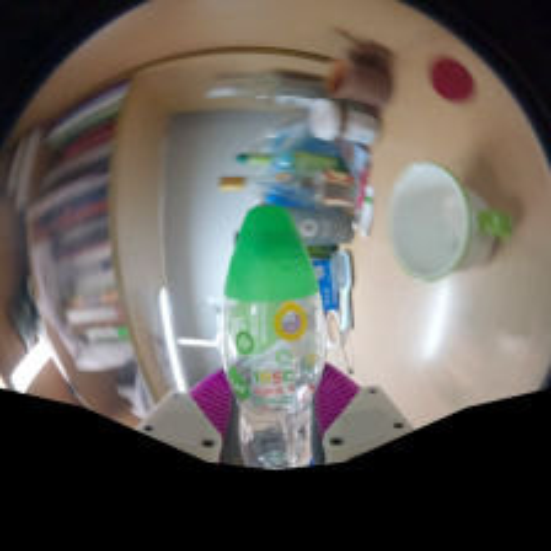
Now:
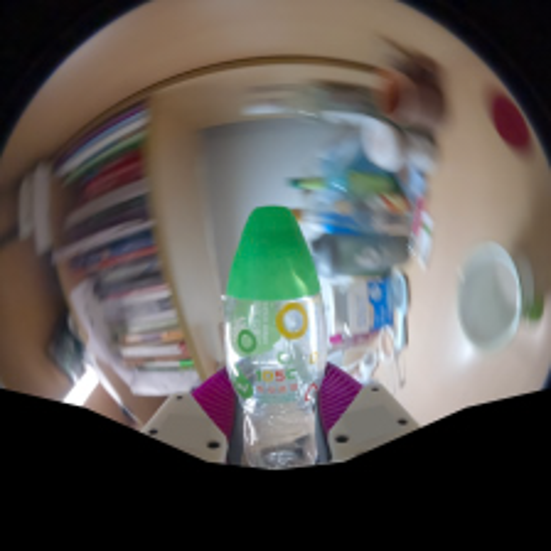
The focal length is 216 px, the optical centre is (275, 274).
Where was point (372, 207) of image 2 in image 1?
[317, 183]
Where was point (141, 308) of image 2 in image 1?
[87, 269]
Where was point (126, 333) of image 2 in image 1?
[73, 296]
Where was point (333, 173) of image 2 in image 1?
[280, 151]
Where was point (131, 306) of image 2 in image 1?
[80, 267]
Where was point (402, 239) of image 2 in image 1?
[347, 217]
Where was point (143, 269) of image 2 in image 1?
[94, 227]
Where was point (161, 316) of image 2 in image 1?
[103, 278]
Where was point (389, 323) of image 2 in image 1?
[335, 307]
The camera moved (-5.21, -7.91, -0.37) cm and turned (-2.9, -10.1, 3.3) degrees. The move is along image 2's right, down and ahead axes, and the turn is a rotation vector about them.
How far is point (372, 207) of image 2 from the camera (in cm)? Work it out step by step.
Same point in image 1: (317, 183)
Lens distortion: too large to triangulate
Estimated depth ≈ 36.7 cm
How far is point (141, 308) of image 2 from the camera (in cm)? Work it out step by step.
Same point in image 1: (87, 269)
Lens distortion: too large to triangulate
Estimated depth ≈ 38.0 cm
